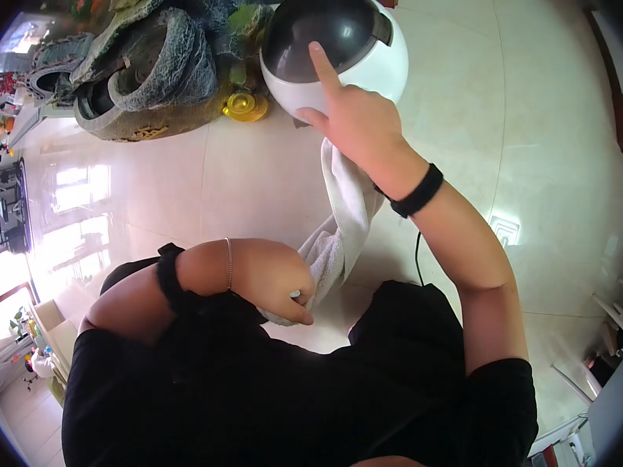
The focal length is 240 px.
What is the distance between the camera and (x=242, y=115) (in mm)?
511

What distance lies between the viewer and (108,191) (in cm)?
333.6

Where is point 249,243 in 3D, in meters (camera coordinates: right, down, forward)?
(-0.054, 0.009, 0.207)

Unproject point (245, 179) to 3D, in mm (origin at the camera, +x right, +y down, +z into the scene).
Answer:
(-179, -146, 625)

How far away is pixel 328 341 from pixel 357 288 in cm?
20.1

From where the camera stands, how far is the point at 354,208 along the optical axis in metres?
0.360

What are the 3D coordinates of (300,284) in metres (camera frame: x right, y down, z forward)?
(-0.011, 0.052, 0.242)

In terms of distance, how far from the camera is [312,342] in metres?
0.678

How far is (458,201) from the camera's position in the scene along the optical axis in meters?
0.231

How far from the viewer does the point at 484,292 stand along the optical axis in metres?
0.212

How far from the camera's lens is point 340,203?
14.62 inches

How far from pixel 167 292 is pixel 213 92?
0.346 m

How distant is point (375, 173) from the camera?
0.243 m

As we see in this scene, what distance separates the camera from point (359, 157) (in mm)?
245

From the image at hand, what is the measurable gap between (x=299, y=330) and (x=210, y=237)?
396mm
